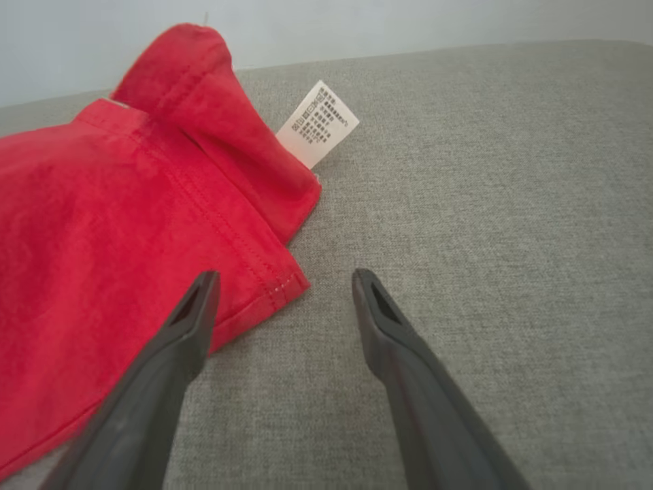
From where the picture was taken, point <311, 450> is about 3.8in away.
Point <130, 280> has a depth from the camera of 4.7in.
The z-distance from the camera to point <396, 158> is 7.0in.
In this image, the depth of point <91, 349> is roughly 4.2in.
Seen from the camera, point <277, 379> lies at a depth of 4.3in.
